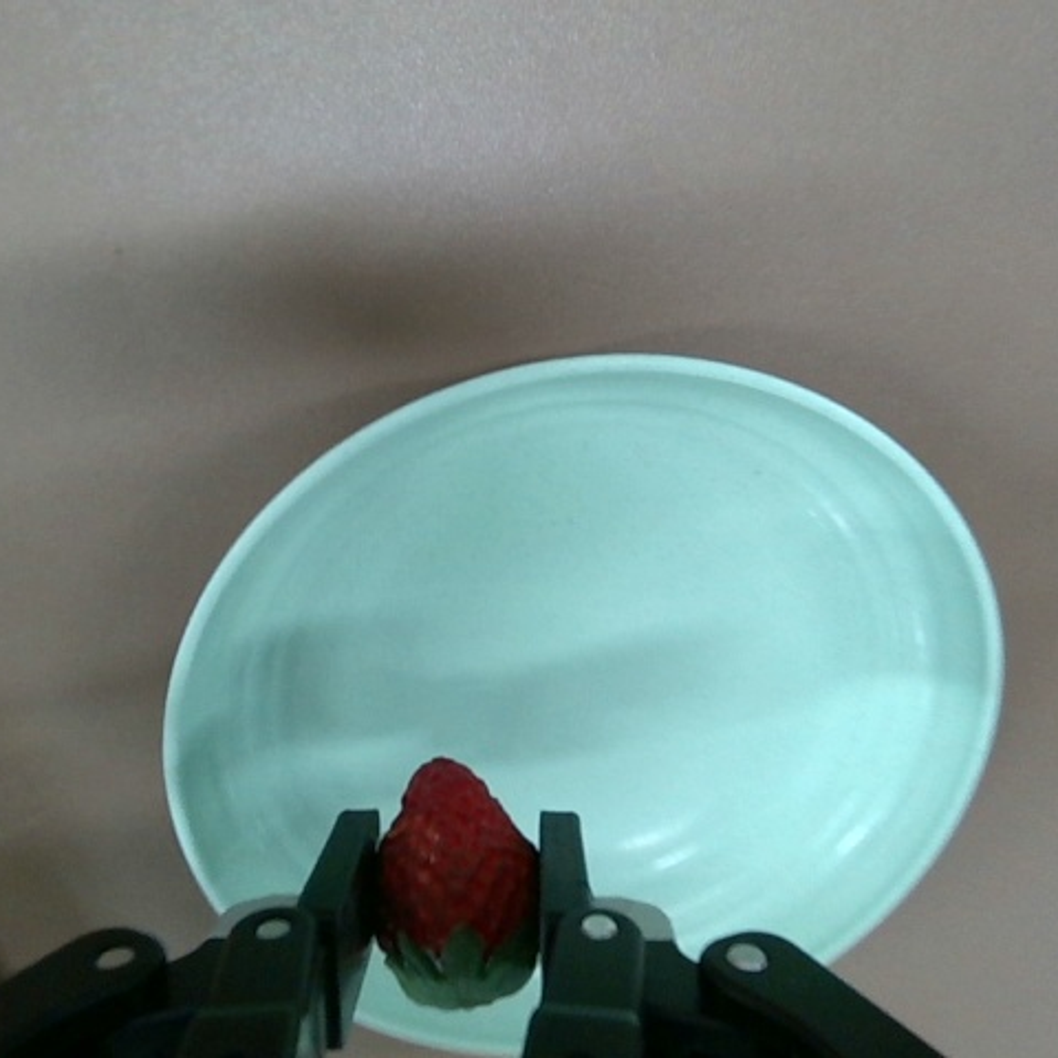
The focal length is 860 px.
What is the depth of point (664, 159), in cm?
17.4
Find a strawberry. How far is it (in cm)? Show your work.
Pixel: (455, 880)
Endpoints: (457, 763), (457, 1008)
Span in pixels = 1008 - 763 = 245 px
Physical span ≈ 4.0 cm
Depth = focal length · physical span / span in pixels = 860 · 4.0 / 245 = 14.0 cm
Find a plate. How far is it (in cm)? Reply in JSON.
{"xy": [679, 574], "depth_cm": 20.7}
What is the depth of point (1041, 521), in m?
0.22
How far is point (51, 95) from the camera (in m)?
0.16
